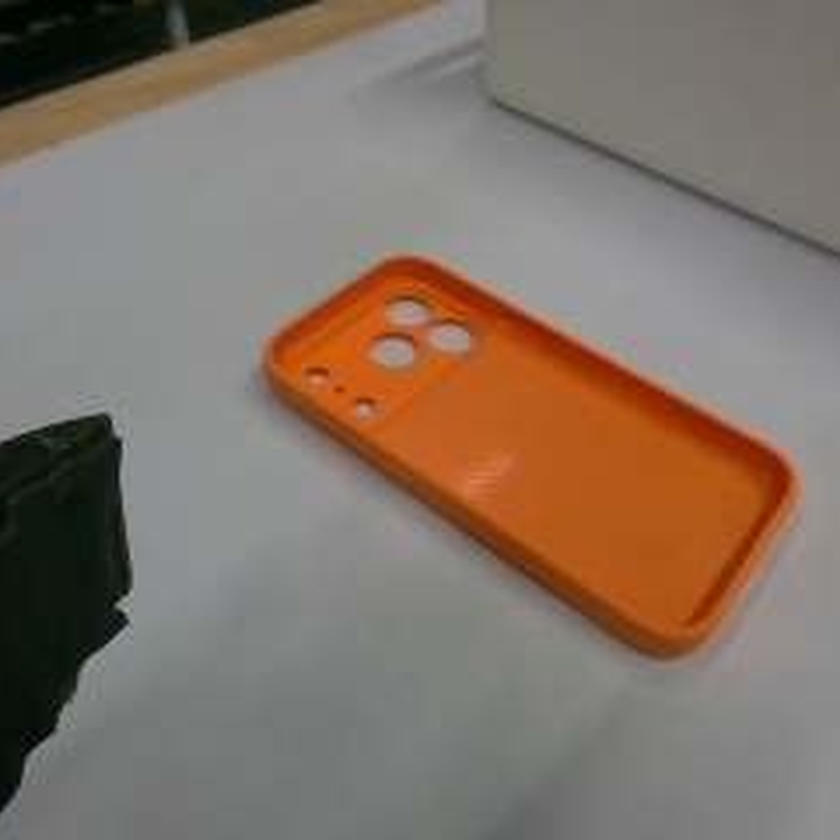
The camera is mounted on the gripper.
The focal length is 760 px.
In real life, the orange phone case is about 15 centimetres long.
